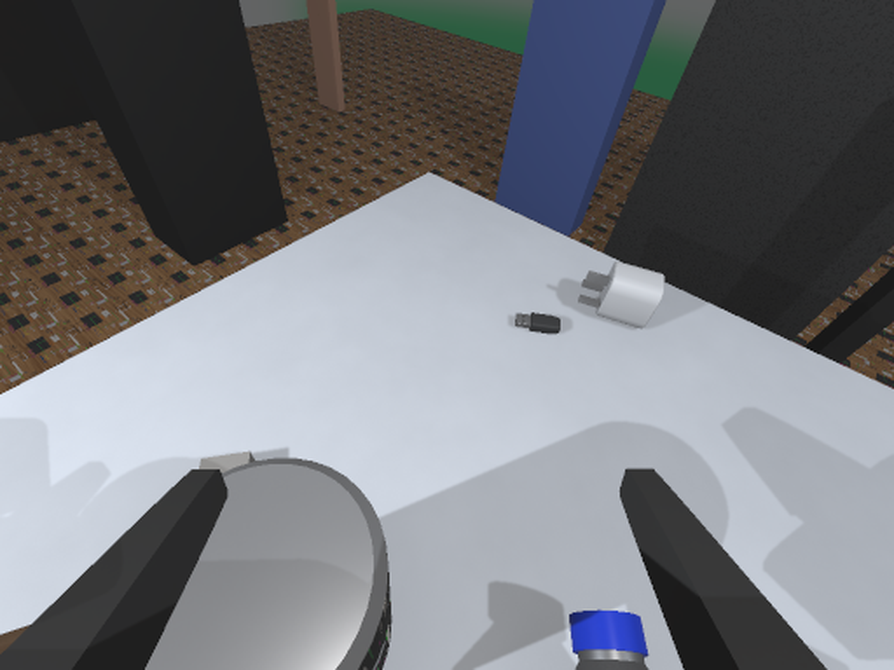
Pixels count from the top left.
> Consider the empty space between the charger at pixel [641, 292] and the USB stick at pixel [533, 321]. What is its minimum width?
2.6cm
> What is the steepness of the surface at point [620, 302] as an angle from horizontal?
89°
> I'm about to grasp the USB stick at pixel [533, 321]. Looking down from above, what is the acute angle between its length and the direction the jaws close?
7°
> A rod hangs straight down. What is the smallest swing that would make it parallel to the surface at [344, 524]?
90°
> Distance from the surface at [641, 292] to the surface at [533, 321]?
8.6cm
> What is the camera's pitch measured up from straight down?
42°
